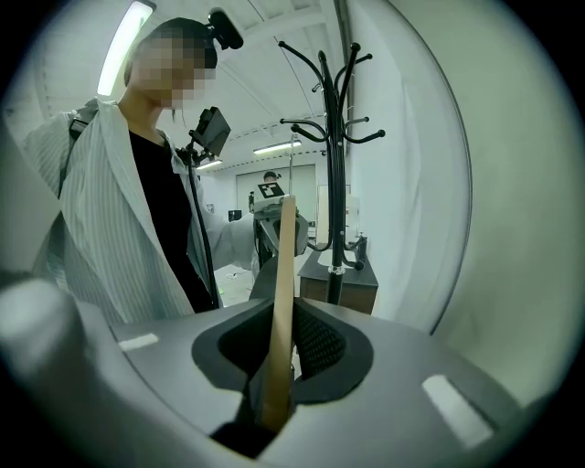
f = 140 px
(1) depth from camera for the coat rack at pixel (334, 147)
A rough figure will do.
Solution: 1 ft
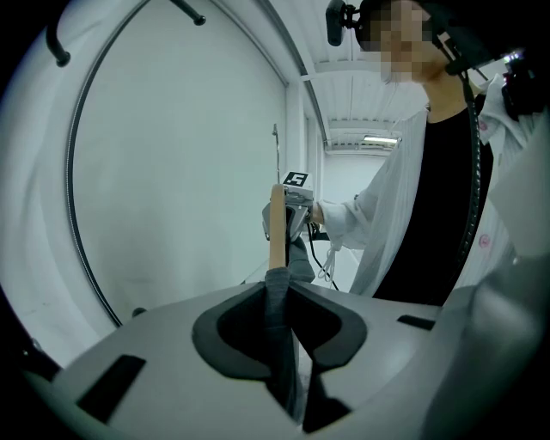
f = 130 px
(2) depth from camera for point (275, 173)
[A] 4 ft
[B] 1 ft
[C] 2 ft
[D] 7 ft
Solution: A
